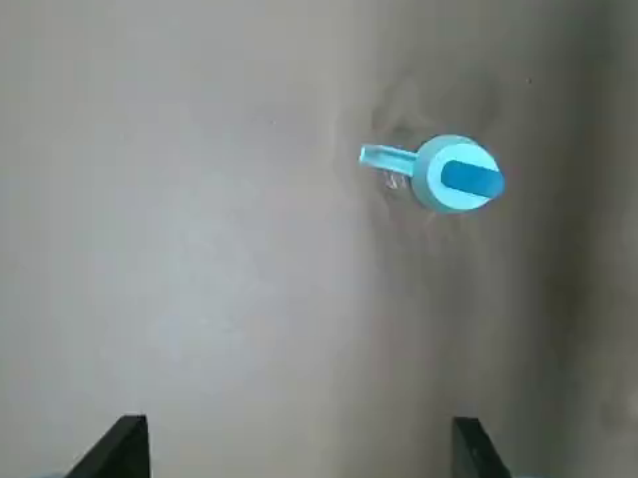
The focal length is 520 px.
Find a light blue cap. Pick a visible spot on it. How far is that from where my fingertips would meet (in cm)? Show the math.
Where the fingertips would meet: at (303, 426), depth ≈ 15.6 cm
Light blue cap: at (457, 177), depth ≈ 41.1 cm
Ahead = object depth − fingertip depth = 41.1 − 15.6 = 25.5 cm
Right of the fingertips ≈ 10.9 cm
Down from the fingertips ≈ -11.5 cm
Straight-line distance = √(ahead² + right² + down²) = √(25.5² + 10.9² + (-11.5)²) = 30.0 cm
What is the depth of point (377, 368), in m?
0.655
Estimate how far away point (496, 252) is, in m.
0.630
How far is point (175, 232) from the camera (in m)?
0.607
